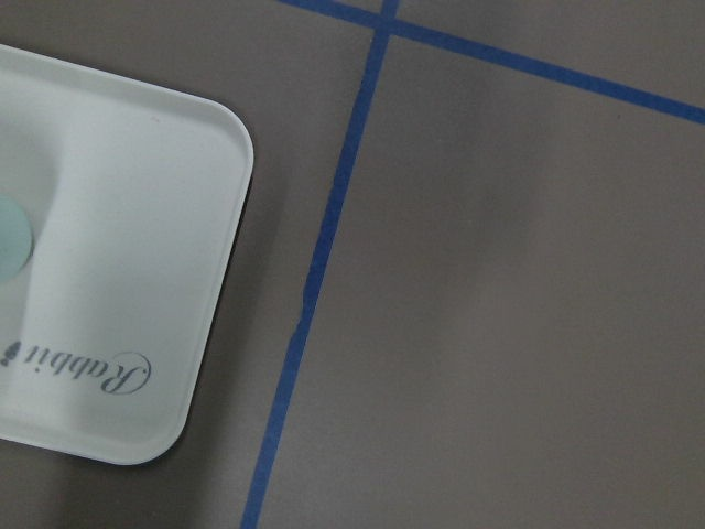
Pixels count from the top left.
[request] Can you measure the surface at (371, 395) to the surface at (256, 471)?
[reply] approx. 87 millimetres
[request] Guess how far the surface at (126, 27) is from the lens.
[reply] approx. 310 millimetres
[request] Camera distance of the surface at (697, 378)?
[reply] approx. 337 millimetres
